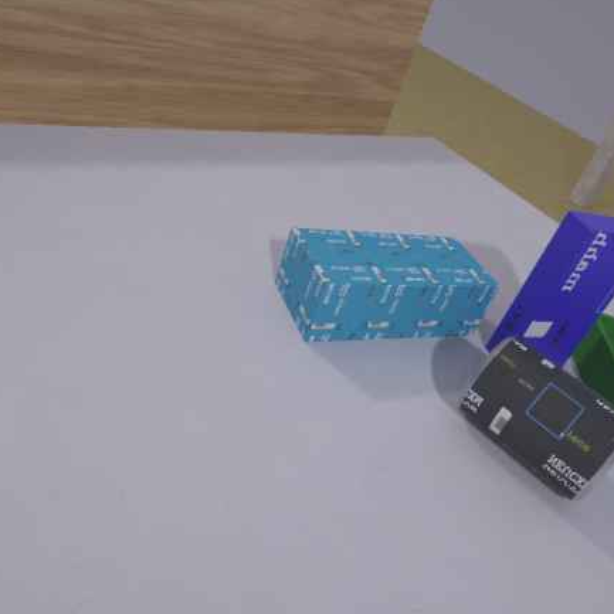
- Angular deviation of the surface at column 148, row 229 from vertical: 90°
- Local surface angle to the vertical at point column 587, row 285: 0°
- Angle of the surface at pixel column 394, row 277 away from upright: 89°
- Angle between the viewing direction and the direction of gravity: 55°
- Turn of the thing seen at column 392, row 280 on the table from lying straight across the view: 21°
